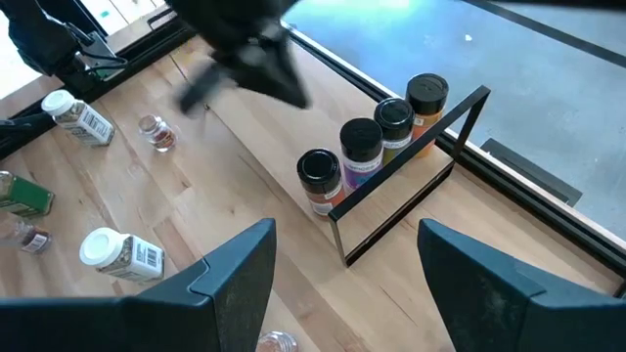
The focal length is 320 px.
After a horizontal flip of the picture, which one should I tell a viewer is the rightmost, the black-lidded jar near (362, 132) or the white-lidded jar near (122, 255)?
the white-lidded jar
When pixel columns are numbered from the left, which object has the smaller column index, the white-lidded jar near (122, 255) or the black-lidded jar near (362, 132)?
the white-lidded jar
